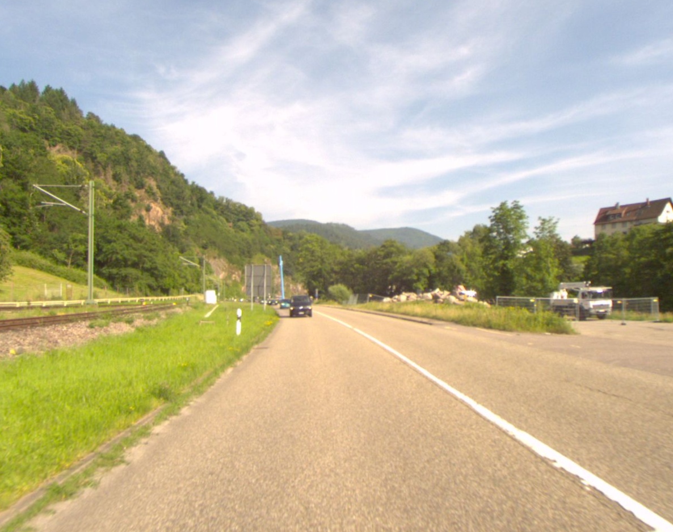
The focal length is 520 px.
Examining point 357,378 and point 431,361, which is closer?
point 357,378

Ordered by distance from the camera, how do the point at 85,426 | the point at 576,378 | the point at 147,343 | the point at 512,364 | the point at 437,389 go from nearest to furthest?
1. the point at 85,426
2. the point at 437,389
3. the point at 576,378
4. the point at 512,364
5. the point at 147,343

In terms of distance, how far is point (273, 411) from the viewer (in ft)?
25.2

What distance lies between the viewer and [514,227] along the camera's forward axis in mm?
68245

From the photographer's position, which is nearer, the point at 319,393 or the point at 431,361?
the point at 319,393

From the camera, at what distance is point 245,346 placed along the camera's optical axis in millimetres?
16434

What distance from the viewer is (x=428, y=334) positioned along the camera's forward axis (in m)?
22.5

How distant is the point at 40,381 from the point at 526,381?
8.91 metres

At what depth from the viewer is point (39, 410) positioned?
672cm

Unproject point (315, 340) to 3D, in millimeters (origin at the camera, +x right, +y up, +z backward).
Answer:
(-883, -3013, -20451)

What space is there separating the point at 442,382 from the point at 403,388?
95 cm

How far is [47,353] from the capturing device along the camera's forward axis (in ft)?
39.7

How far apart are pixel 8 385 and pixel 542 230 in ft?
201

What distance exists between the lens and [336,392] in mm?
9048

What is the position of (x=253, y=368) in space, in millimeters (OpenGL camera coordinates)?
(-2077, -2580, -12697)

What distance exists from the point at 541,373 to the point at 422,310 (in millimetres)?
26839

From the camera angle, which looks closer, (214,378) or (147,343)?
(214,378)

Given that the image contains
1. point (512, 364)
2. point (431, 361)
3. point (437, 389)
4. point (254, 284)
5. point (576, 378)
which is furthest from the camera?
point (254, 284)

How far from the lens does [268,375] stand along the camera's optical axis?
11470 mm

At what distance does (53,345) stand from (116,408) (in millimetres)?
7218

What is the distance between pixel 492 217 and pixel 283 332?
176ft

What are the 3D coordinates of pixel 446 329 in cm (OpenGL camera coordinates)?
(543, -322, -2562)

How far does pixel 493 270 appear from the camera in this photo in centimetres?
6975
